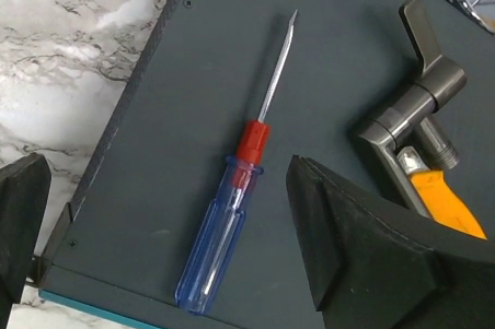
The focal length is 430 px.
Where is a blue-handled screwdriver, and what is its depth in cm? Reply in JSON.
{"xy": [232, 211], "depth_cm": 25.3}
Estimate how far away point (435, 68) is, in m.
0.28
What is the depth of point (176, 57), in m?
0.25
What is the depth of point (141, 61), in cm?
26.9
